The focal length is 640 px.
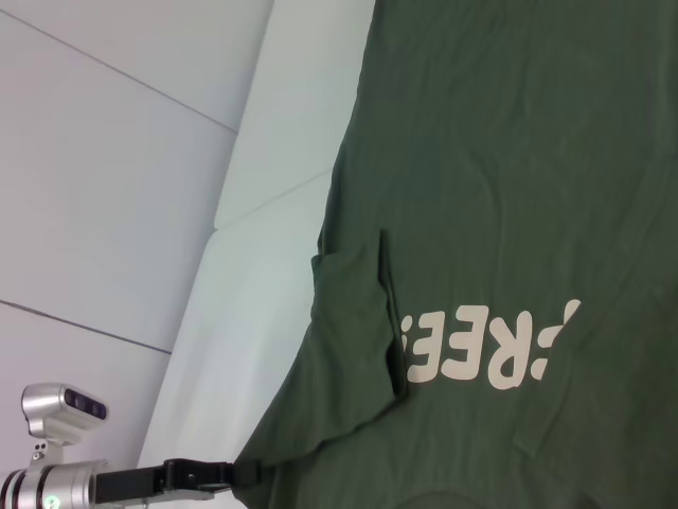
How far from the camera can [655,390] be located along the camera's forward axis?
1.048 feet

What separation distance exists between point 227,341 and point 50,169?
1.274 feet

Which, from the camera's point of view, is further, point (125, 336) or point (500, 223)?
point (125, 336)

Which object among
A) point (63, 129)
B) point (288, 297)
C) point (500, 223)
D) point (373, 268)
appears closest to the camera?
point (500, 223)

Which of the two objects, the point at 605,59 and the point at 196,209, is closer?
the point at 605,59

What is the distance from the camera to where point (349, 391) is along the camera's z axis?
54.0 cm

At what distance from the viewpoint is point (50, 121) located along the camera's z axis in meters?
0.955

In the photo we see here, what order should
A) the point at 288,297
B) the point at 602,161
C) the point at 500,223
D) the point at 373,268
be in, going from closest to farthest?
the point at 602,161, the point at 500,223, the point at 373,268, the point at 288,297

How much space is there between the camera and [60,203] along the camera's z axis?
95.0cm

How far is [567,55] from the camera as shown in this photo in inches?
18.36

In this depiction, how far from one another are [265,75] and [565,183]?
2.494 ft

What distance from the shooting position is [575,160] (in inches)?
16.68

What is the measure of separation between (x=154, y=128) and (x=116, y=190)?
4.82 inches

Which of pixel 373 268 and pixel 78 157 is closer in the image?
pixel 373 268

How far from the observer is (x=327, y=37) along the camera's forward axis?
2.948ft

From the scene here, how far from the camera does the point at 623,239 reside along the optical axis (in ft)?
1.211

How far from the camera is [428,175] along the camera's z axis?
56.3 centimetres

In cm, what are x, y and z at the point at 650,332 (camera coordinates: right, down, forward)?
(15.6, 3.8, 33.1)

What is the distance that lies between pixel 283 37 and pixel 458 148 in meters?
0.629

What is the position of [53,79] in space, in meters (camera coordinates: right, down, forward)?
(-0.435, -0.265, 0.966)

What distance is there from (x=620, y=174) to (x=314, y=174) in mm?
441

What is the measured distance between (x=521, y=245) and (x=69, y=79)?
805mm

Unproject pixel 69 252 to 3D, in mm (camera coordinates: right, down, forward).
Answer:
(-404, -6, 948)
